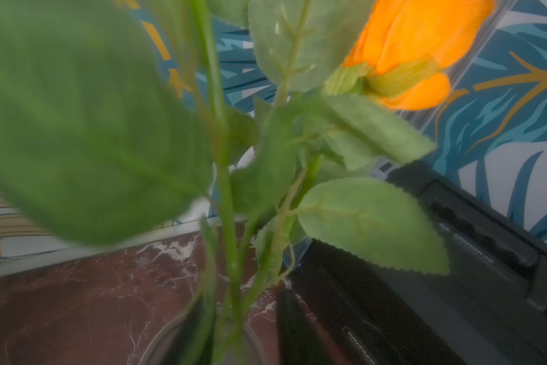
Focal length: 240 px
Which way, up or down in its own camera frame, should the end effector shift to point directly at the smooth orange tulip?
up

If the end effector travels 10 cm straight along where it's pointed, does it stop short of the smooth orange tulip? Answer yes or no.
no

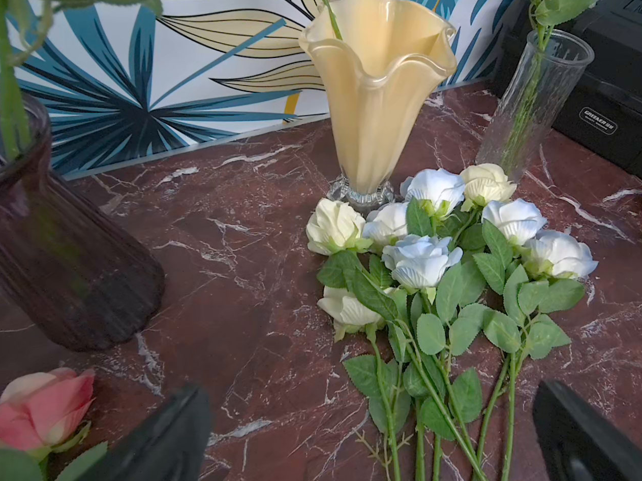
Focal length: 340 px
Which way, up or down in its own camera frame, should the end effector shift to point directly at the pink rose?
down

If the end effector travels 20 cm straight along where it's pointed, does it stop short of the pink rose? Answer yes or no.
no

